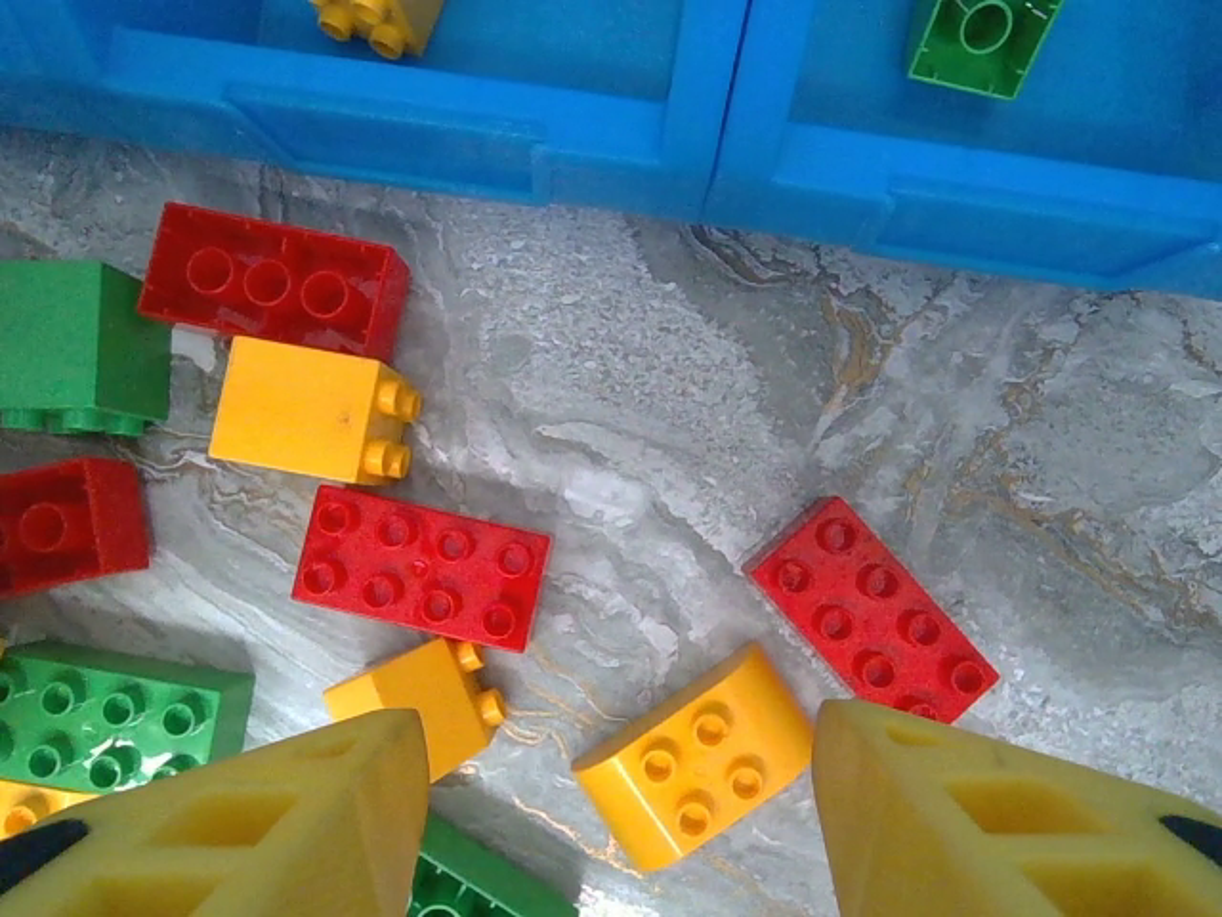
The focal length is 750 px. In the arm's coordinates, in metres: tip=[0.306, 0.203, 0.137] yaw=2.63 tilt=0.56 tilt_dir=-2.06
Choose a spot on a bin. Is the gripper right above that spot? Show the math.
Bin: at (709, 134)
Spot straight below the gripper: (627, 634)
Error right in the image ≈ 0.020 m
Error up in the image ≈ 0.112 m
Image right, in the arm's axes = (cos(yaw), sin(yaw)) = (cos(2.63), sin(2.63)) = (-0.872, 0.490)
Image up, in the arm's axes = (-sin(yaw), cos(yaw)) = (-0.490, -0.872)
Move = error right × image right + error up × image up = 0.020 × (-0.872, 0.490) + 0.112 × (-0.490, -0.872) = (-0.072, -0.088) m
Target = tip + move = (0.306, 0.203) + (-0.072, -0.088) = (0.234, 0.115) m
Length of the move = √((-0.072)² + (-0.088)²) = 0.114 m
Lined up (within 0.02 m)? 0.114 ≥ 0.02, so no
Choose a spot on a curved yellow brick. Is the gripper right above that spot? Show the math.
Curved yellow brick: at (697, 755)
Spot straight below the gripper: (627, 634)
Error right in the image ≈ 0.018 m
Error up in the image ≈ -0.029 m
Image right, in the arm's axes = (cos(yaw), sin(yaw)) = (cos(2.63), sin(2.63)) = (-0.872, 0.490)
Image up, in the arm's axes = (-sin(yaw), cos(yaw)) = (-0.490, -0.872)
Move = error right × image right + error up × image up = 0.018 × (-0.872, 0.490) + (-0.029) × (-0.490, -0.872) = (-0.001, 0.034) m
Target = tip + move = (0.306, 0.203) + (-0.001, 0.034) = (0.305, 0.237) m
Length of the move = √((-0.001)² + 0.034²) = 0.034 m
Lined up (within 0.02 m)? 0.034 ≥ 0.02, so no
